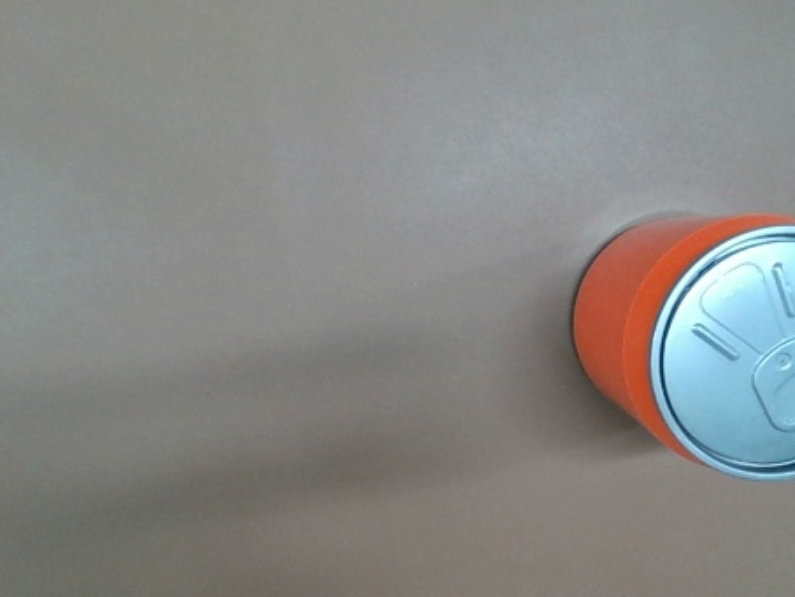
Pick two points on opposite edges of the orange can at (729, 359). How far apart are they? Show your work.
Real span ~ 16.4 cm
Edge pixels: (690, 459), (787, 216)
Span in the image = sqrt((787 - 690)**2 + (459 - 216)**2) = 262 px
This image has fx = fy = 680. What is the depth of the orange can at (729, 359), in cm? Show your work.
Distance = focal length * real span / span in the image = 680 * 16.4 / 262 = 42.6 cm
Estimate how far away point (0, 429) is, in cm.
64.2
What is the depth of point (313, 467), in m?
0.650
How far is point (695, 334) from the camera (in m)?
0.427
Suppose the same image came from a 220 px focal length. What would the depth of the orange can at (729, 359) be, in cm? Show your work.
Distance = focal length * real span / span in the image = 220 * 16.4 / 262 = 13.8 cm
